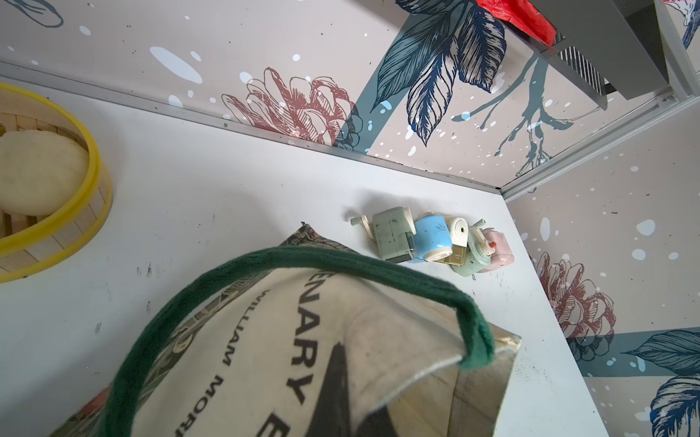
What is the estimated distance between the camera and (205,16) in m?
0.312

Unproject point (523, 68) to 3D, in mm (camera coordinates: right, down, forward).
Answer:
(325, -264, 474)

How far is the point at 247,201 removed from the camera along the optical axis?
1.237 feet

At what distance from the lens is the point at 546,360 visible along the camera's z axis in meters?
0.590

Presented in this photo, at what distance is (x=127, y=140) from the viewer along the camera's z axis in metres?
0.326

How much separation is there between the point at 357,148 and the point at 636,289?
731mm

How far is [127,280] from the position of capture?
271 millimetres

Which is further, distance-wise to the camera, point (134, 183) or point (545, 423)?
point (545, 423)

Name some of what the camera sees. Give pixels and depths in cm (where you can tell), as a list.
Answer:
- pale flat bun [27, 172]
- cream canvas tote bag [260, 343]
- round yellow-rimmed slatted basket [63, 241]: 23.6 cm

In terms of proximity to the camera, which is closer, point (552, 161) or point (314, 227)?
point (314, 227)

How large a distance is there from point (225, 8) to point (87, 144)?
8.40 inches

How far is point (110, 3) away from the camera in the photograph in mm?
283

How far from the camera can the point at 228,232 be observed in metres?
0.345

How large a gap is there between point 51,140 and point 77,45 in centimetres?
17.1

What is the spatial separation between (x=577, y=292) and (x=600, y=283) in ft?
0.189

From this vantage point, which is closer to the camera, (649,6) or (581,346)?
(649,6)

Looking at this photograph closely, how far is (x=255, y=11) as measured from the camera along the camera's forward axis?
0.317m

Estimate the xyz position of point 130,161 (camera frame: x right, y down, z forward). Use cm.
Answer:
(-27.7, -6.8, 31.8)
